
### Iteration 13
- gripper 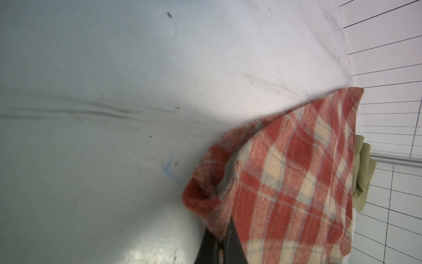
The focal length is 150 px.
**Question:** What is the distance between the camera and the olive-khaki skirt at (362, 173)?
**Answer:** roughly 17.9 inches

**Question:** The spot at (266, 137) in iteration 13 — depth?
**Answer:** roughly 5.7 inches


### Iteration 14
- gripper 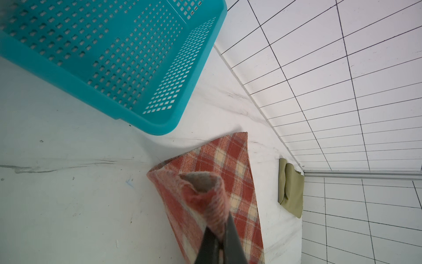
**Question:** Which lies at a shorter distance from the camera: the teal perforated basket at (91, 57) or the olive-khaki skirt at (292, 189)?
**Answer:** the teal perforated basket

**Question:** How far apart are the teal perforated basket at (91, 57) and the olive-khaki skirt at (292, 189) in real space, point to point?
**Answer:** roughly 31.4 inches

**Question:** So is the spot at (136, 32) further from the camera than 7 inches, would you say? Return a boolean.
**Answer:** true


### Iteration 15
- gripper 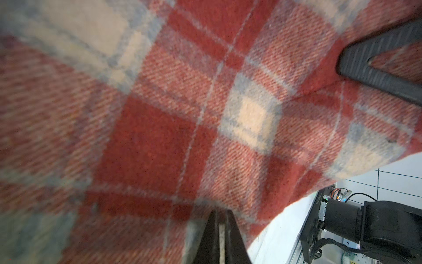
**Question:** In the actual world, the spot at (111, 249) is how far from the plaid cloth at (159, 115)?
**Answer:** roughly 2.4 inches


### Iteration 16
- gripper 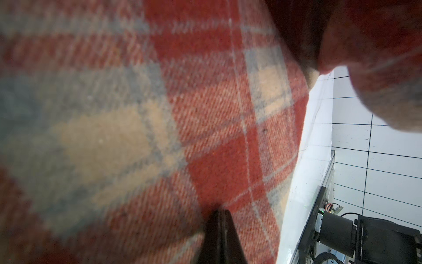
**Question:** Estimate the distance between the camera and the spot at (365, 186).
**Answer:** roughly 19.2 inches

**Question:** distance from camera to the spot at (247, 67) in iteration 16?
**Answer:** roughly 3.3 inches

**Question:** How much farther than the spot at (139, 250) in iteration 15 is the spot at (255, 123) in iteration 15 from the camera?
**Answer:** roughly 1.0 inches

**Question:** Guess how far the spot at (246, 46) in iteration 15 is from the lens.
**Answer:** roughly 3.1 inches

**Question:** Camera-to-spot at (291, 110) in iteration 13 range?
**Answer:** roughly 7.7 inches

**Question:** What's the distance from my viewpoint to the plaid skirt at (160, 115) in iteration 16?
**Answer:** roughly 2.3 inches

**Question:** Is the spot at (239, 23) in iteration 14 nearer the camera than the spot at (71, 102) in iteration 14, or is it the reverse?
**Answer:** the spot at (71, 102) in iteration 14

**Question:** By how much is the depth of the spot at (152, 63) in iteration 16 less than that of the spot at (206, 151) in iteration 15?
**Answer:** 1.4 inches

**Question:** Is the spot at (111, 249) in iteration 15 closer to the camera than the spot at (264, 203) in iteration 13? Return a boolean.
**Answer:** true

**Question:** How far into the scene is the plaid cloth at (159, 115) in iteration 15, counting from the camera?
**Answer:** roughly 2.8 inches

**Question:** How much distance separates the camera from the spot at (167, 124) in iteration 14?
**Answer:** roughly 7.7 inches

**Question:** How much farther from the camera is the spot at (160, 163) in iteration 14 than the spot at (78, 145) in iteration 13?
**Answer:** 8.6 inches

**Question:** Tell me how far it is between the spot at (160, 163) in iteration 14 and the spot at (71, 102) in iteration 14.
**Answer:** roughly 6.1 inches

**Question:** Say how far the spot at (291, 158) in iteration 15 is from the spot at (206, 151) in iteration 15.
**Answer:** roughly 2.3 inches

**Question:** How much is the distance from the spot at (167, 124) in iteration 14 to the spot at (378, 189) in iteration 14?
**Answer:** roughly 38.5 inches

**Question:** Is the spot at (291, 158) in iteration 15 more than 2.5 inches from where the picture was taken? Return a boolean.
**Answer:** true

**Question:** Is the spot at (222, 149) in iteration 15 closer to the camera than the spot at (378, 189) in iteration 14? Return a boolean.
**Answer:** true

